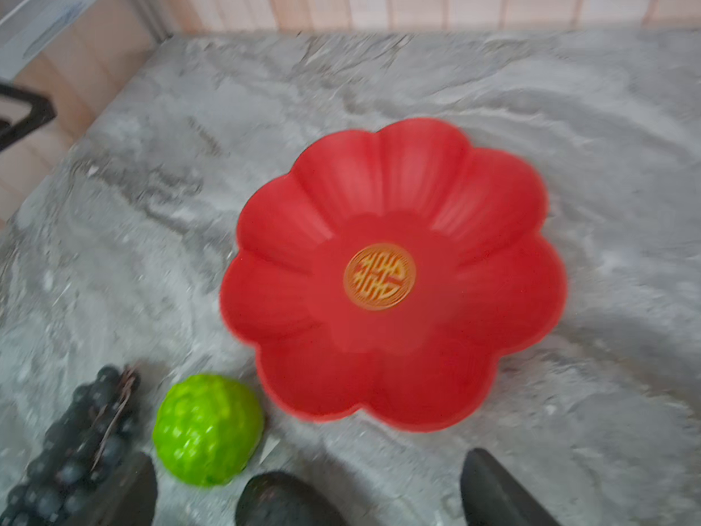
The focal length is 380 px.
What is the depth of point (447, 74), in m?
0.432
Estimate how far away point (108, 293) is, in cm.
43.2
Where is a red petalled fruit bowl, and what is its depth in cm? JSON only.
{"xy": [397, 274], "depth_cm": 32.5}
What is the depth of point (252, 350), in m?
0.337
